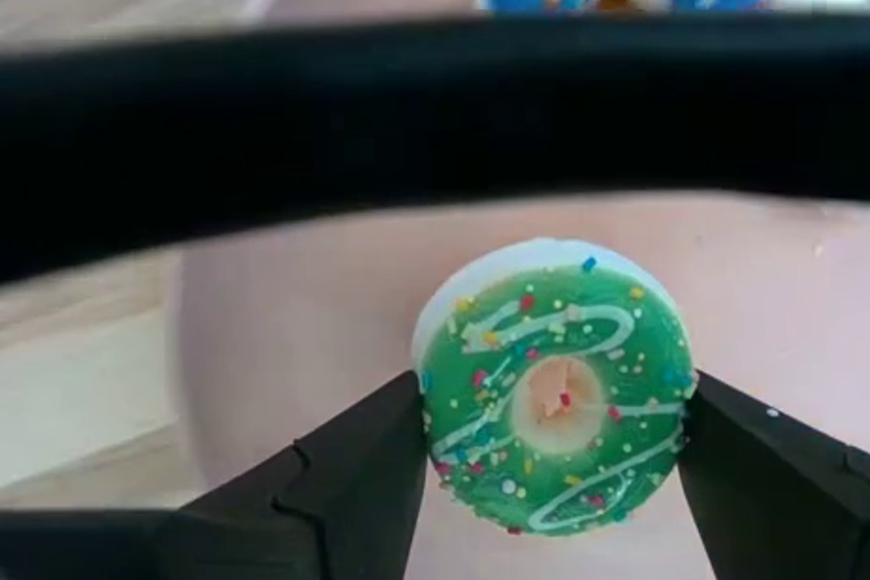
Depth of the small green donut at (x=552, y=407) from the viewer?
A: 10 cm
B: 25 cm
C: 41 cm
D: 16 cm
A
